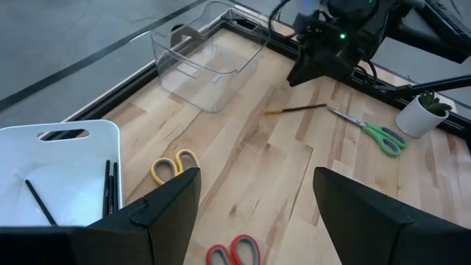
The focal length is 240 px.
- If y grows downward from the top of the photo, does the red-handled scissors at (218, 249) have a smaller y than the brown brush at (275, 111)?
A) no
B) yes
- A
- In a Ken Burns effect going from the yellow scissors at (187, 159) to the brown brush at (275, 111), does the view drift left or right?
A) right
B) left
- A
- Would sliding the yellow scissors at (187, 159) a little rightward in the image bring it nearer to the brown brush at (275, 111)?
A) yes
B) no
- A
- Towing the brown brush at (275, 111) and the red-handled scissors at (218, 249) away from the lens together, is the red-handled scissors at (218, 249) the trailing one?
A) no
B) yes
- B
